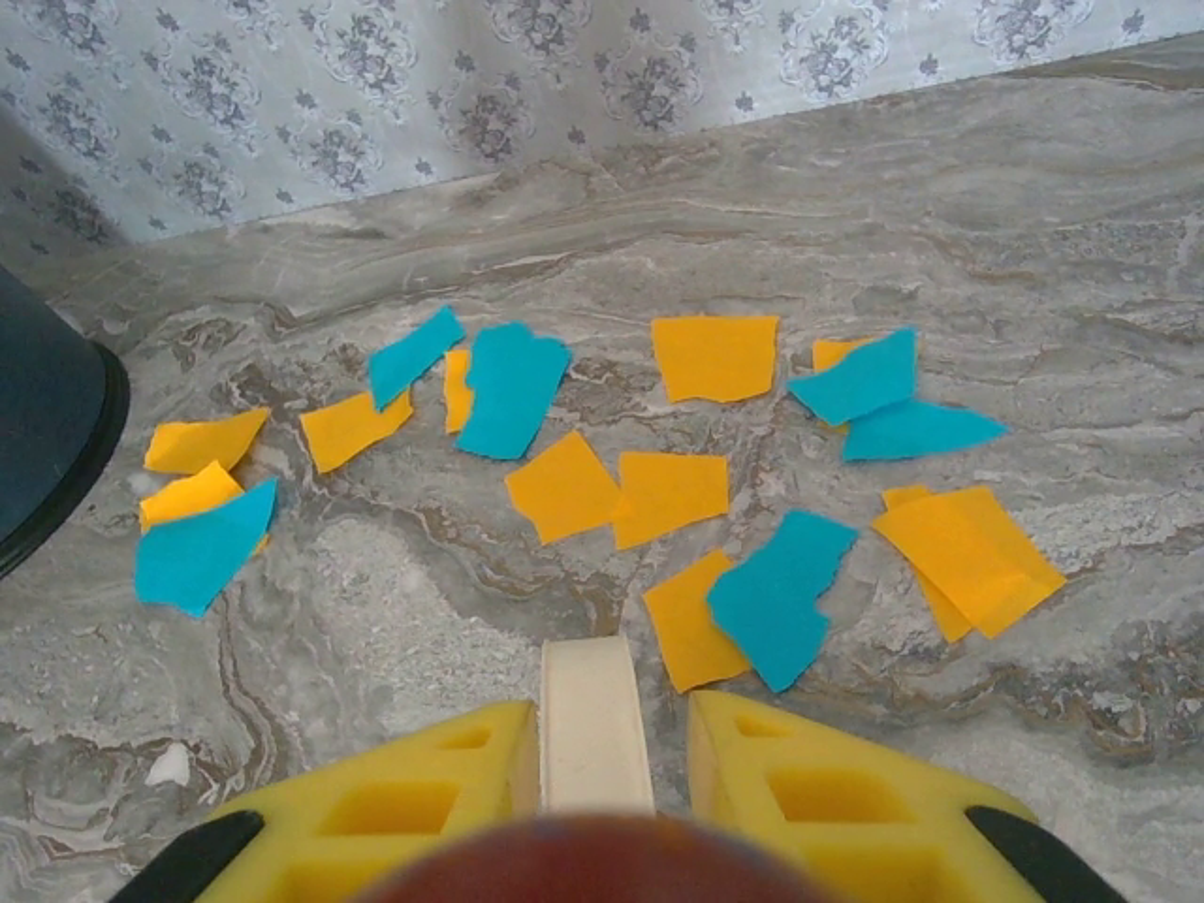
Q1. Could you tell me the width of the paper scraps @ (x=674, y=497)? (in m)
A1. roughly 0.051 meters

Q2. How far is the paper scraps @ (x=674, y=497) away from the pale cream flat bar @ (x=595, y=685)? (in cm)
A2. 24.1 centimeters or so.

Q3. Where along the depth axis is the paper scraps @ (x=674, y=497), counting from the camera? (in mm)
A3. The paper scraps @ (x=674, y=497) sits about 336 millimeters away.

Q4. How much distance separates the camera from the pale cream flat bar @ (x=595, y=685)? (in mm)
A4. The depth is 98 millimeters.

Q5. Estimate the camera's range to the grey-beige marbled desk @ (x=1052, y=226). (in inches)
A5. Its depth is about 14.9 inches.

